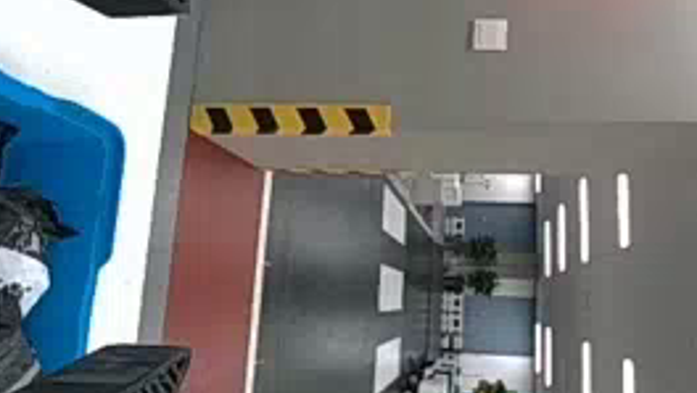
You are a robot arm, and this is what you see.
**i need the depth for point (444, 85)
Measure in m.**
2.09 m.

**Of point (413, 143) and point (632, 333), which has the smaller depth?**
Point (413, 143).

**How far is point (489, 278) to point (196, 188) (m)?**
10.86 m.

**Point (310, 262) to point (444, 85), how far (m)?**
2.36 m.

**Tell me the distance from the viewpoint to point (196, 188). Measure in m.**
2.60 m.

